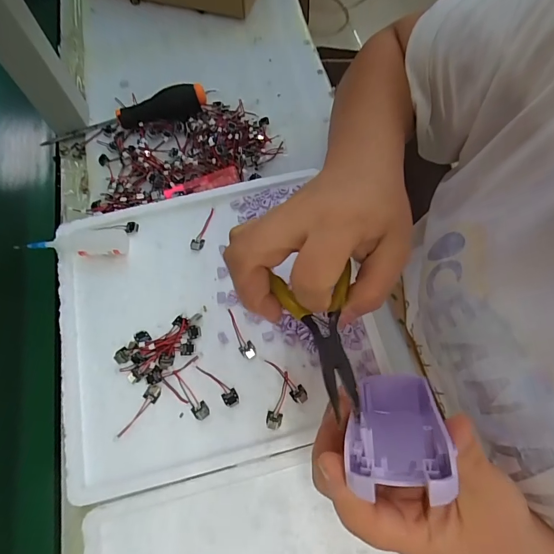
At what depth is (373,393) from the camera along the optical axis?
0.821ft

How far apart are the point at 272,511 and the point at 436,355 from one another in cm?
17.3

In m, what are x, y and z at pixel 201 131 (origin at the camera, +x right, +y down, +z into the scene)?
(-0.088, -0.170, 0.434)

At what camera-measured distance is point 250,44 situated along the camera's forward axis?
48.3cm

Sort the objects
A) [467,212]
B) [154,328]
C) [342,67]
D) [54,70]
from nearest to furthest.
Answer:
[467,212] < [154,328] < [54,70] < [342,67]

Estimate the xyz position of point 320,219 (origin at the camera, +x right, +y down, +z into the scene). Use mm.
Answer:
(22, -30, 192)

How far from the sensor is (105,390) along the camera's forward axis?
1.051 feet

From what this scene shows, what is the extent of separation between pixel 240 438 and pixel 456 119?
30.4 centimetres

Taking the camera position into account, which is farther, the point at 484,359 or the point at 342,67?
the point at 342,67

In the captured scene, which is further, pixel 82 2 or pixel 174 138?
pixel 82 2

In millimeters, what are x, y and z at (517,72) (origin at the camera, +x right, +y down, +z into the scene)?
(149, -127, 230)

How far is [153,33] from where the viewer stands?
49.9cm

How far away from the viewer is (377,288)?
20.6 cm

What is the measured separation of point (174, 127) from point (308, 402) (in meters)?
0.339

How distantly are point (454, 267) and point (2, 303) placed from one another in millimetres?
437

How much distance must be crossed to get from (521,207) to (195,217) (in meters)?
0.277

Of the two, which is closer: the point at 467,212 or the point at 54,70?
the point at 467,212

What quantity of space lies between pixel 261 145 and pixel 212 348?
9.27 inches

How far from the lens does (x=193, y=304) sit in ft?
1.142

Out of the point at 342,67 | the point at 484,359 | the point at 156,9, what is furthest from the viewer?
the point at 342,67

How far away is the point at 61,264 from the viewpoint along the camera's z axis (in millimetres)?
357

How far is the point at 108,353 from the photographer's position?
330 mm

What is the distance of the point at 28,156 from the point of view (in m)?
0.439
